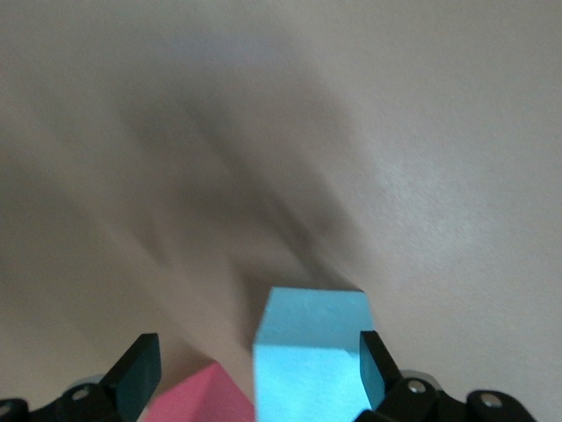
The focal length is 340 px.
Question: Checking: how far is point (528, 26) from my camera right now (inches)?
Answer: It's about 6.8 in away.

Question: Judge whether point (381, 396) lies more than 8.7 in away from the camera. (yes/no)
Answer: no

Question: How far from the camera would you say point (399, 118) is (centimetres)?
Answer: Roughly 18.7 cm from the viewpoint.

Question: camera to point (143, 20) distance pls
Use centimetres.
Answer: About 19.1 cm.

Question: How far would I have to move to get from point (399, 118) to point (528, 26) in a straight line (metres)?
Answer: roughly 0.076 m

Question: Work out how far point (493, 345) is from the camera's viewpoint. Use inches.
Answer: I'd estimate 8.2 in.

